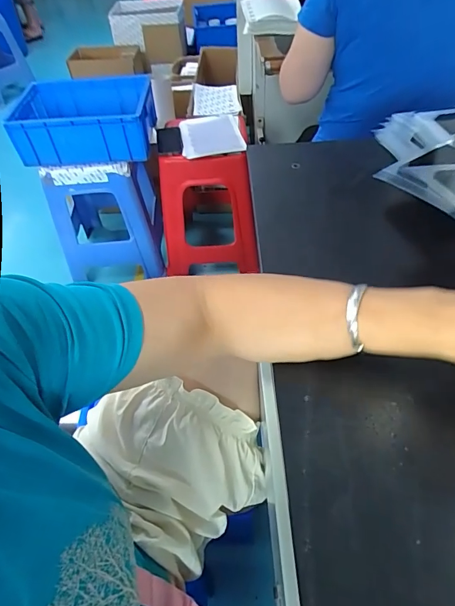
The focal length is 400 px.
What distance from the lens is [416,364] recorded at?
401 millimetres

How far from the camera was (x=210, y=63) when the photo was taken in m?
1.858

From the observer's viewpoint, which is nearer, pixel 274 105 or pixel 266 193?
pixel 266 193

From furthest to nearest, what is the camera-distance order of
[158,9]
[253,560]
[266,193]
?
[158,9], [253,560], [266,193]

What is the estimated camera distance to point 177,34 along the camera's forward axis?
2190mm

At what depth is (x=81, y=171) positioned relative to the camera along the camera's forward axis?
3.967 ft

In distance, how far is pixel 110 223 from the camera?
5.543 ft

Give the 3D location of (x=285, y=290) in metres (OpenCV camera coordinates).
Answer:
(0.050, -0.011, 0.353)

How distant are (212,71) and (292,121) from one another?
800 mm

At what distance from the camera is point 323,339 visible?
0.343 m

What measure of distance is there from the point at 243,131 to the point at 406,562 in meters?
1.221

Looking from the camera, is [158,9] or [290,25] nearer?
[290,25]

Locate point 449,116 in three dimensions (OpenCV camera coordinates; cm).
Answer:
(33.1, -27.8, 59.9)

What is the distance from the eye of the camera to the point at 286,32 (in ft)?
3.658

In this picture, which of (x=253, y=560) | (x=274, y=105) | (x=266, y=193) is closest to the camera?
(x=266, y=193)

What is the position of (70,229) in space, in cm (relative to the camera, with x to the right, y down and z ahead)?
(-51.8, -24.5, 133.6)

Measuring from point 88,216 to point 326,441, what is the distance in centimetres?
155.7

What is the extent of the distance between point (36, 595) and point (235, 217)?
1.223 meters

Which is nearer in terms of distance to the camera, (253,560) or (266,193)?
(266,193)

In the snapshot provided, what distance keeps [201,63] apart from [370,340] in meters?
1.963

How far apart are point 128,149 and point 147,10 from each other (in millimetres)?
1498

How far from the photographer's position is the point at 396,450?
32.3 cm

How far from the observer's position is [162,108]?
165.2 cm
